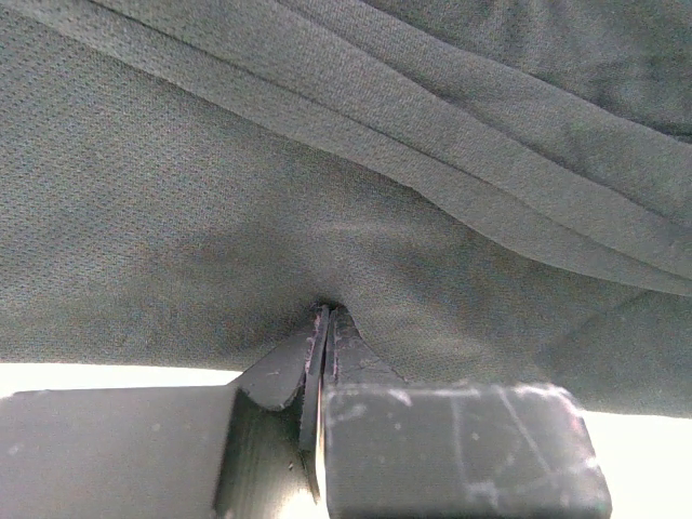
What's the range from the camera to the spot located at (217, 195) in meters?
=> 0.111 metres
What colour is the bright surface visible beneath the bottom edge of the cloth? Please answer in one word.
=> White
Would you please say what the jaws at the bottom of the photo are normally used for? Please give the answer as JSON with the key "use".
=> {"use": "gripping and holding objects"}
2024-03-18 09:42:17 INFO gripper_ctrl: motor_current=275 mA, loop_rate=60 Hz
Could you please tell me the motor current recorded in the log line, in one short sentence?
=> The motor current recorded is 275 mA.
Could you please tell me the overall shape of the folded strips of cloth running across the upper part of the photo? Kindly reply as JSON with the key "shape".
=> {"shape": "long, narrow bands"}
